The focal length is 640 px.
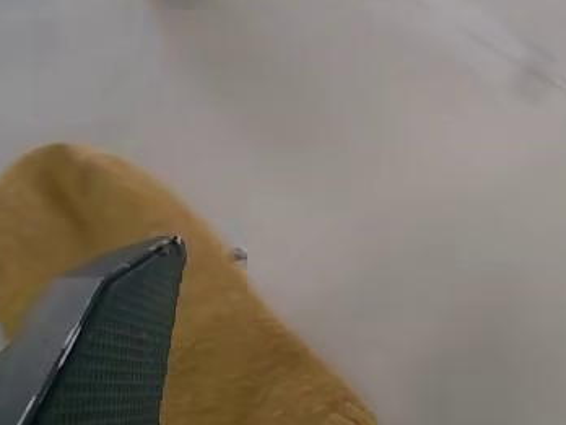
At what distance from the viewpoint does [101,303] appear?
0.075m

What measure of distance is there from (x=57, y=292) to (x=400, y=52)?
0.283 m

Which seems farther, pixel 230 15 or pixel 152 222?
pixel 230 15

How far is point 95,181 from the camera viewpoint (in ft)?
0.723

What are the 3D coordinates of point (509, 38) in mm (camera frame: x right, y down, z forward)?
(131, -101, 356)

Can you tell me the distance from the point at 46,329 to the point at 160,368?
26 millimetres

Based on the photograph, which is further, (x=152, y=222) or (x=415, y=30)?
(x=415, y=30)

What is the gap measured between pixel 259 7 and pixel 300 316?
0.635ft

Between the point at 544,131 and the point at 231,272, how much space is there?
0.595 ft

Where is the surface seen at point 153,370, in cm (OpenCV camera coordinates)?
(-1.8, 2.2, 9.0)

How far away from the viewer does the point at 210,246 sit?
8.43 inches

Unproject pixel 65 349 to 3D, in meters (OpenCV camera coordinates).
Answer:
(-0.022, 0.014, 0.068)

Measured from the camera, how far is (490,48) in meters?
0.346

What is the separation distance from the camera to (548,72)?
0.337 metres

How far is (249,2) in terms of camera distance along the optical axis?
343 mm

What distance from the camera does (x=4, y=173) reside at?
228mm

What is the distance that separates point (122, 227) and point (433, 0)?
25.1 cm

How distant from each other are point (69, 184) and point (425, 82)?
18.1cm

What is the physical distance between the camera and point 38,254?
8.20 inches

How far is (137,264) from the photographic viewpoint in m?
0.087
